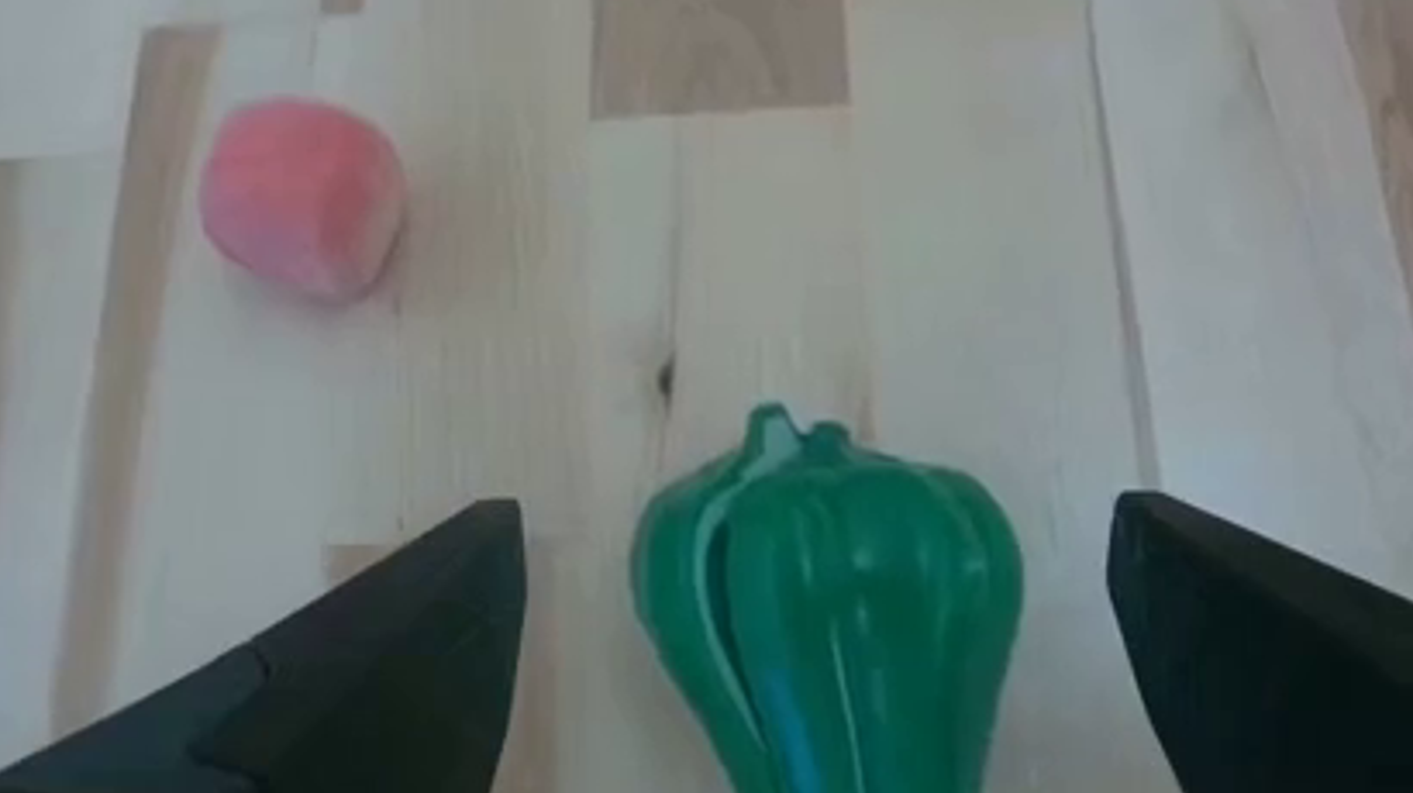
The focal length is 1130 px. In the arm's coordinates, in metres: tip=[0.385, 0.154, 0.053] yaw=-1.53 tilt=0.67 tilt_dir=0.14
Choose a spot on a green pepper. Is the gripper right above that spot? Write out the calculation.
Green pepper: pixel (835, 622)
Where the gripper would land: (818, 567)
Offset right in the image ≈ 0.002 m
Offset up in the image ≈ -0.006 m
Image right, in the arm's axes = (cos(yaw), sin(yaw)) = (cos(-1.53), sin(-1.53)) = (0.041, -0.999)
Image up, in the arm's axes = (-sin(yaw), cos(yaw)) = (0.999, 0.041)
Move = offset right · image right + offset up · image up = 0.002 · (0.041, -0.999) + (-0.006) · (0.999, 0.041) = (-0.006, -0.002) m
Goal = tip + move = (0.385, 0.154) + (-0.006, -0.002) = (0.379, 0.152) m
Length of the move = √((-0.006)² + (-0.002)²) = 0.006 m
Lined up (within 0.02 m)? 0.006 < 0.02, so yes
